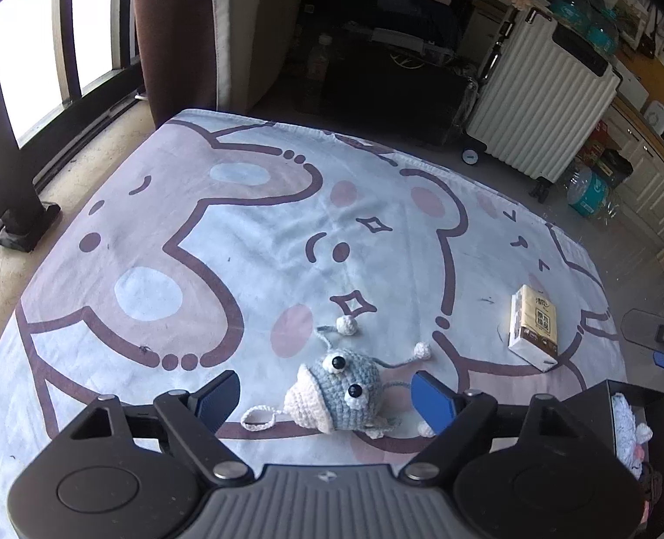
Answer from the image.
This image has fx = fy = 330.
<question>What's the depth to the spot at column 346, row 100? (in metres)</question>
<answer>0.731</answer>
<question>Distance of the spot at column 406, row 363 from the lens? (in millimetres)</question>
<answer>234</answer>
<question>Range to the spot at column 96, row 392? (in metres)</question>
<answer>0.169</answer>
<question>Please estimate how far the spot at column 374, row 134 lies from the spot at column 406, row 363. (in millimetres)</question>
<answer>700</answer>
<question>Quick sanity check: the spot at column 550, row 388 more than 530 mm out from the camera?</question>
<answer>No.</answer>
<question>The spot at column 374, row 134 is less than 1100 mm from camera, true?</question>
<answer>Yes.</answer>
